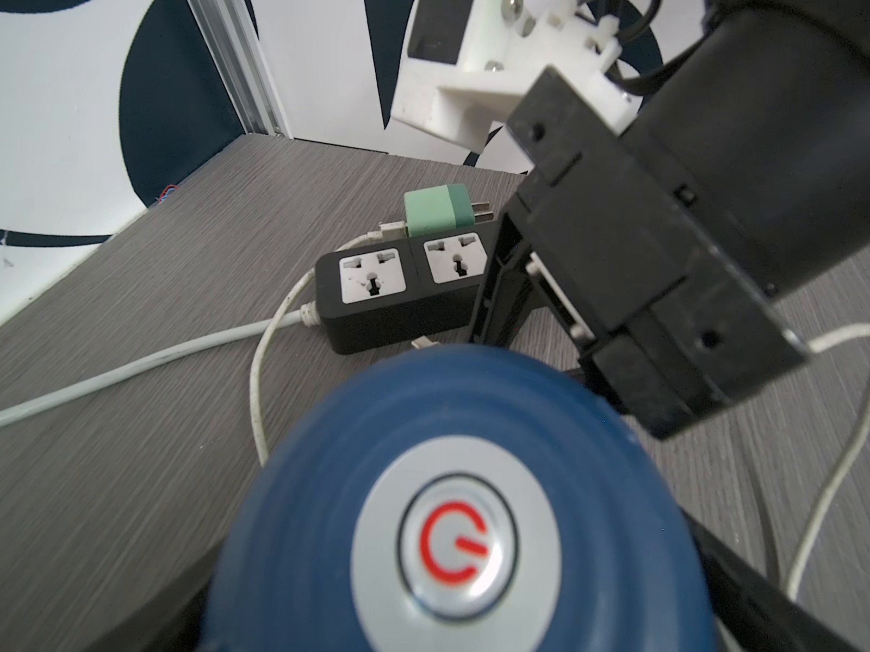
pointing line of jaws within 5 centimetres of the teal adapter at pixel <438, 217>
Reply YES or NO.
YES

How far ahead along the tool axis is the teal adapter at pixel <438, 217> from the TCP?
roughly 18.2 centimetres

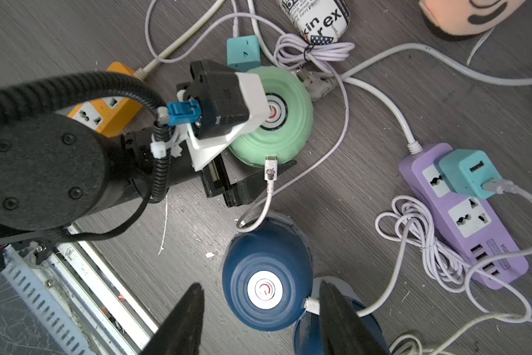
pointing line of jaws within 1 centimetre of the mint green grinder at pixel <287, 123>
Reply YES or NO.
NO

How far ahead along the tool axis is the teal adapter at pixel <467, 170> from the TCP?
roughly 13.1 centimetres

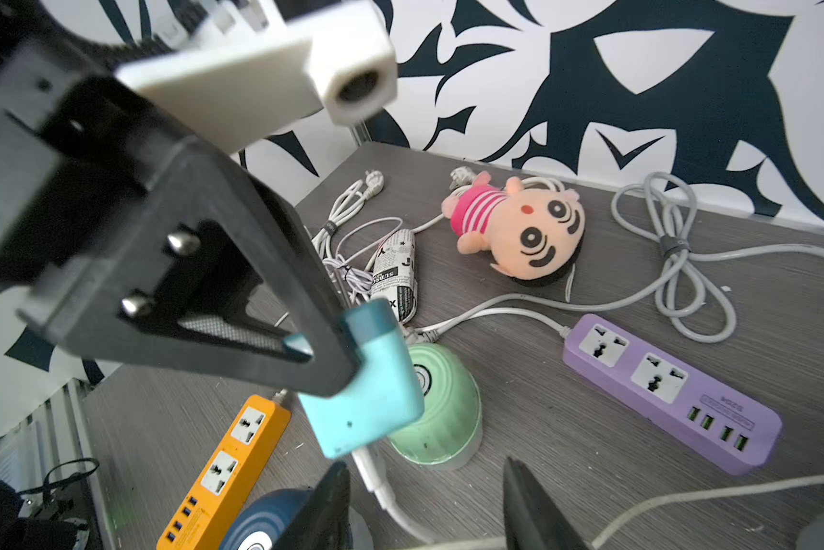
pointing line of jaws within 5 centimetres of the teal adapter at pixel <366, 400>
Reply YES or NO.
YES

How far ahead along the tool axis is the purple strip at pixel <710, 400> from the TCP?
roughly 13.7 centimetres

